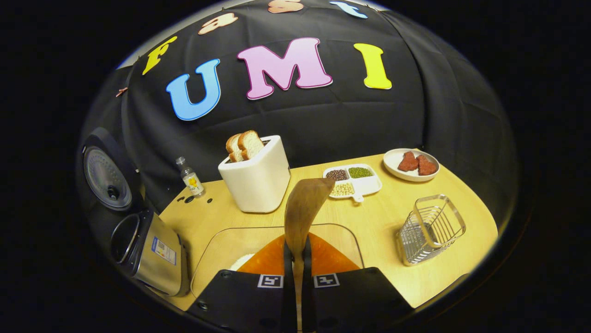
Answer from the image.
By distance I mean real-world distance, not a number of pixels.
Based on this photo, what's the distance between the point at [229, 199] and the point at [268, 144]? Round it. Answer in a sentence. Answer: The point at [229, 199] and the point at [268, 144] sit about 10 inches from each other.
what is distance of the point at [218, 119] to the camera
Round it. Answer in a sentence. Answer: Seen from the camera, the point at [218, 119] lies at a depth of 22 inches.
Looking at this photo, what's the depth of the point at [229, 199]? Round it. Answer in a sentence. Answer: From the viewpoint of this photo, the point at [229, 199] is 19 inches away.
Pick the nearer of the point at [367, 267] and the point at [406, 153]. Answer in a sentence. Answer: Of the point at [367, 267] and the point at [406, 153], the lower depth value goes to the point at [367, 267].
I'm checking: the point at [268, 144] further than 32 inches from the camera? Return a boolean. Answer: False
Okay, the point at [289, 253] versus the point at [297, 77]: which one's closer to the camera? Answer in a sentence. Answer: Between the point at [297, 77] and the point at [289, 253], the nearer to the camera turns out to be the point at [289, 253].
Measure the straight-line distance from the point at [218, 119] to the point at [297, 77]. Round it. Answer in a sentence. Answer: The vector from the point at [218, 119] to the point at [297, 77] has a length of 16 inches.
